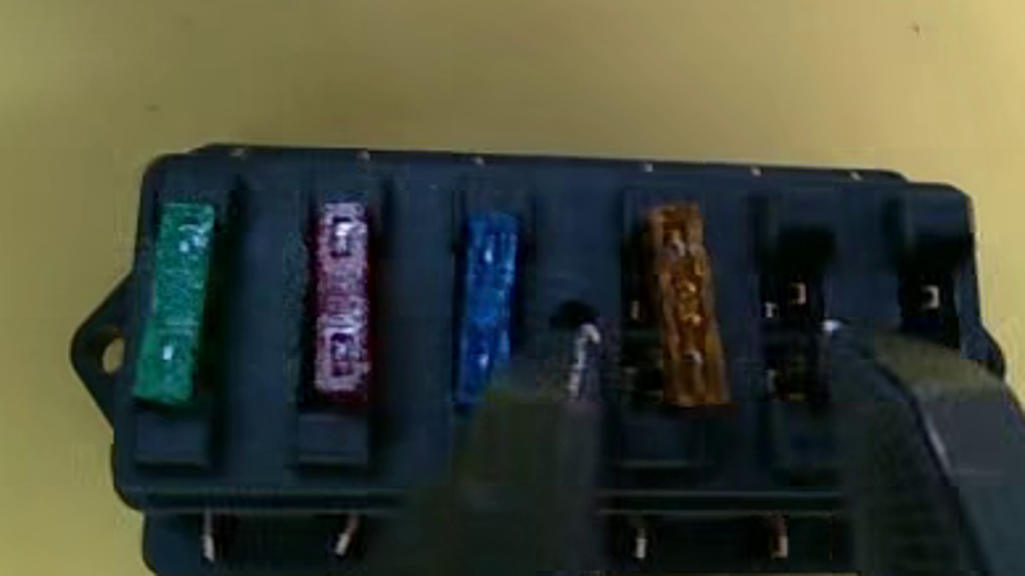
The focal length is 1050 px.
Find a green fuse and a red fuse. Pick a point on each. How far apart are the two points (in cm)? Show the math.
Green fuse: at (180, 305), depth ~ 10.4 cm
Red fuse: at (347, 299), depth ~ 10.8 cm
Gap in the image plane ~ 1.6 cm
Depth gap = 10.8 - 10.4 = 0.4 cm
Straight-line distance = sqrt(gap in the image plane**2 + depth gap**2) = sqrt(1.6**2 + 0.4**2) = 1.6 cm
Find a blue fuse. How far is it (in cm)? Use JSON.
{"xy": [487, 305], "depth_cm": 11.0}
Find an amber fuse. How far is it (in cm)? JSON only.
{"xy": [680, 305], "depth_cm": 11.1}
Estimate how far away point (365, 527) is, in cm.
12.0
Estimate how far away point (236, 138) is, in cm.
13.7
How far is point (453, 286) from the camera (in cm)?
11.3
